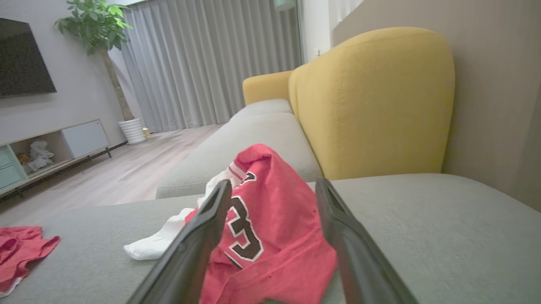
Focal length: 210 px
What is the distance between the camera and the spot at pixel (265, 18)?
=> ~3.20 m.
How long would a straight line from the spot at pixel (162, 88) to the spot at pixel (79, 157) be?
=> ~1.99 m.
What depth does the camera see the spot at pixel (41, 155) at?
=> ~1.98 m.
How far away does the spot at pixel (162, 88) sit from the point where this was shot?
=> ~3.66 m.
